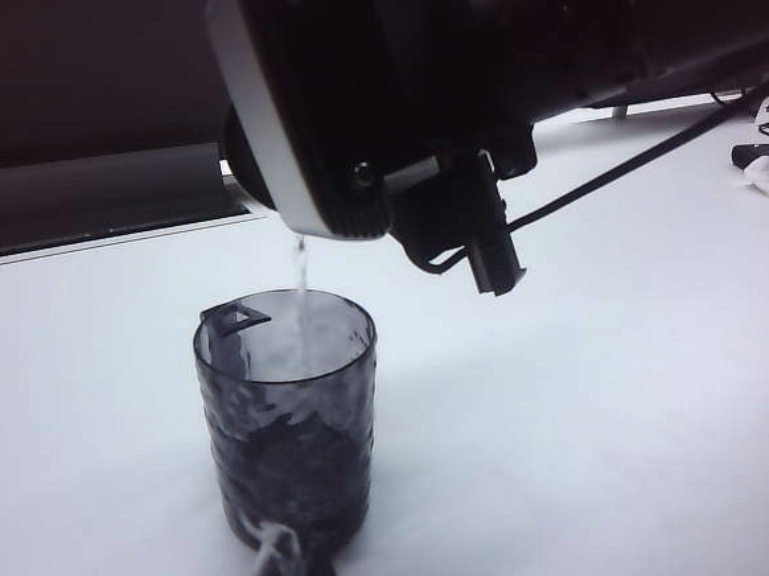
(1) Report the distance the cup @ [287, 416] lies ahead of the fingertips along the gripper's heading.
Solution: Around 117 mm
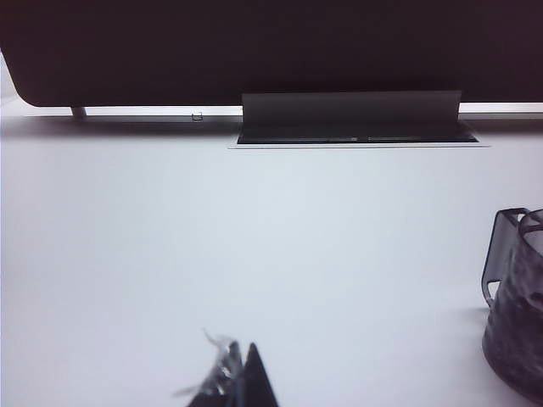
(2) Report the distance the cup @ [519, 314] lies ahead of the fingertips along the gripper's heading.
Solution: Around 103 mm
